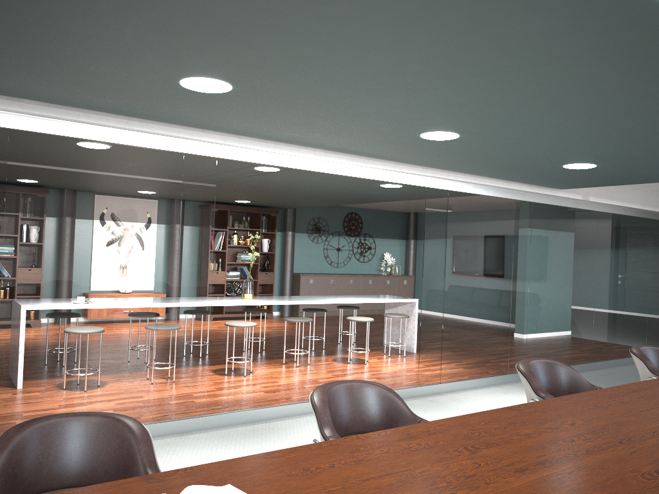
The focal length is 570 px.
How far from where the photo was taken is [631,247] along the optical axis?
720cm

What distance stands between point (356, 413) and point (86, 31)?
174 centimetres

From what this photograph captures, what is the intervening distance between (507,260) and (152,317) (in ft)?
11.9

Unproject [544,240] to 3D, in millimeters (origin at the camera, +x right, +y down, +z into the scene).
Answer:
(2310, -66, 6142)

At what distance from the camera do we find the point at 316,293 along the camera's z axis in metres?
11.0

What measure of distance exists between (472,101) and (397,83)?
474 millimetres

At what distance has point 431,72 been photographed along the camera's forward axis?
2.40 meters

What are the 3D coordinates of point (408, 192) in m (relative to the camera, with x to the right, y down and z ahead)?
(0.97, -0.67, 7.04)

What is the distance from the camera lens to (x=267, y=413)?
13.8 feet

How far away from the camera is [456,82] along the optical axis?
252 cm

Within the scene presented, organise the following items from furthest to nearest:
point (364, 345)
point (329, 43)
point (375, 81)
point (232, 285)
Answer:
point (232, 285) > point (364, 345) > point (375, 81) > point (329, 43)

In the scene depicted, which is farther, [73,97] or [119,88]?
[73,97]

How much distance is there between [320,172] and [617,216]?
174 inches

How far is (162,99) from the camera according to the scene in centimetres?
304

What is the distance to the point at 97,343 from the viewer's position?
11.6 feet

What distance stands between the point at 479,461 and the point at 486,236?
426 cm

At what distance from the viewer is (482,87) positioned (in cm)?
258

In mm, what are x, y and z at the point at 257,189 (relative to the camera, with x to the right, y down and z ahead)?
(-934, -750, 7431)

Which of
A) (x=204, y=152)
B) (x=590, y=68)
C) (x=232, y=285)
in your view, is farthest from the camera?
(x=232, y=285)

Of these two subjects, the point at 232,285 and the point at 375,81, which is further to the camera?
the point at 232,285

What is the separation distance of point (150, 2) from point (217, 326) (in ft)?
25.0

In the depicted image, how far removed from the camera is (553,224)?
20.4 feet

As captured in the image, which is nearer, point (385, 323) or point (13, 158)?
point (13, 158)
